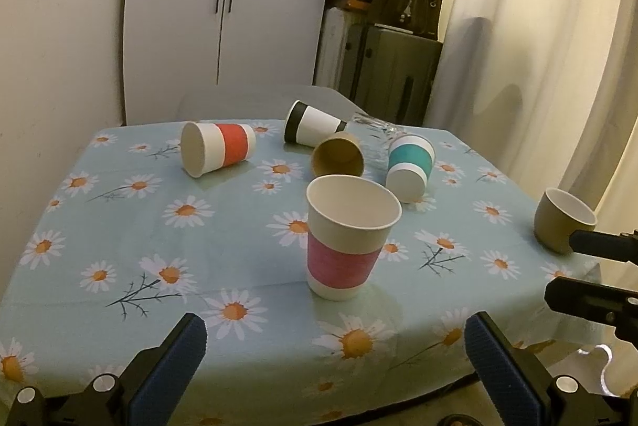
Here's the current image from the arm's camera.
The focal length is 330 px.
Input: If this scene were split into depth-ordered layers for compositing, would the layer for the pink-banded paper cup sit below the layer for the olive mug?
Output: no
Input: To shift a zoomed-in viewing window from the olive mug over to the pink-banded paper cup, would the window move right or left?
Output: left
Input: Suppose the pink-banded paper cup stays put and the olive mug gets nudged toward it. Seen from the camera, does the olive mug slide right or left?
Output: left
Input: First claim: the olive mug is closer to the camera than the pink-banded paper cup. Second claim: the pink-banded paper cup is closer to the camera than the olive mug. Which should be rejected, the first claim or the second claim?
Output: the first claim
